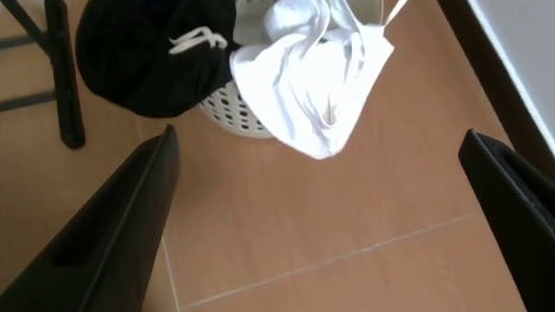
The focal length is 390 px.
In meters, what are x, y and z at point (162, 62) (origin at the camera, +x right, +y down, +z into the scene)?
(-0.148, -0.122, 0.508)

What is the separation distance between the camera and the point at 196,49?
532 millimetres

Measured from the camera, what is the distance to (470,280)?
801mm

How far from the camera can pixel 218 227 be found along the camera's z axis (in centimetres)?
80.7

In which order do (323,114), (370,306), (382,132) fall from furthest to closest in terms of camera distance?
1. (382,132)
2. (370,306)
3. (323,114)

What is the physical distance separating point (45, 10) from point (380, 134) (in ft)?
2.826

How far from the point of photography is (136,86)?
524 mm

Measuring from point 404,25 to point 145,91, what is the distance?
2.558 ft

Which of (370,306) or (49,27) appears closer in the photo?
(370,306)

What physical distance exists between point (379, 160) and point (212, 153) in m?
0.382

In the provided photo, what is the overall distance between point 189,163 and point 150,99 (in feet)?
1.118

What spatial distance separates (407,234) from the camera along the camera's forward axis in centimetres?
82.8

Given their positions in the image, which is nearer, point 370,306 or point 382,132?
point 370,306

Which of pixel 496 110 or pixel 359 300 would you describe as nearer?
pixel 359 300

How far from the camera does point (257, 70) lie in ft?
1.804

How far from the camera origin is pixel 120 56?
1.825ft

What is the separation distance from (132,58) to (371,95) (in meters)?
0.584

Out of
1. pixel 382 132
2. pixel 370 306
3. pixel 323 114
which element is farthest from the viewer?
pixel 382 132

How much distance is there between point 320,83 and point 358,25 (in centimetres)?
9.7

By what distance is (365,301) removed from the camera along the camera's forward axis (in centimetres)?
77.1

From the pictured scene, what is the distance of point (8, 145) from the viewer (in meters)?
0.847

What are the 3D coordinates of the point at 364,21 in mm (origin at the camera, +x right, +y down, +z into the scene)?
(160, -246, 702)

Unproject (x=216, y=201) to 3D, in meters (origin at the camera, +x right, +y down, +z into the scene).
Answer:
(-0.127, 0.096, 0.827)
